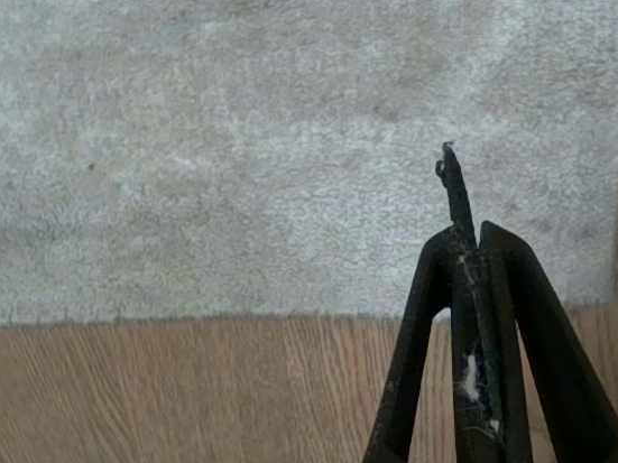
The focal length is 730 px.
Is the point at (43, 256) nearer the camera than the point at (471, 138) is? No
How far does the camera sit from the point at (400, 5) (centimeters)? Roughly 42.1 centimeters
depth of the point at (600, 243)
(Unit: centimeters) Roughly 44.6 centimeters
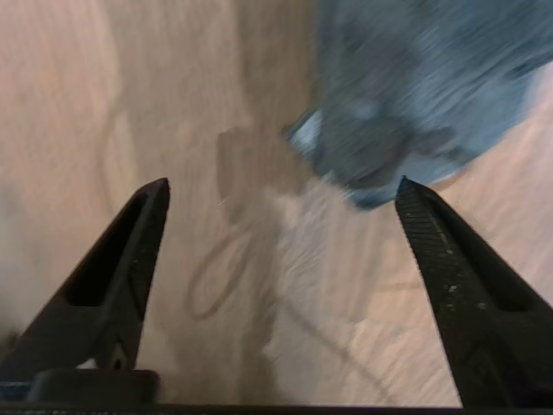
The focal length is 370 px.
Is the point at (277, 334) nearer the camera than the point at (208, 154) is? No
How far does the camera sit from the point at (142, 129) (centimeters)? Roughly 21.7 centimeters
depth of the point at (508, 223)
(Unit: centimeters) Roughly 21.7 centimeters
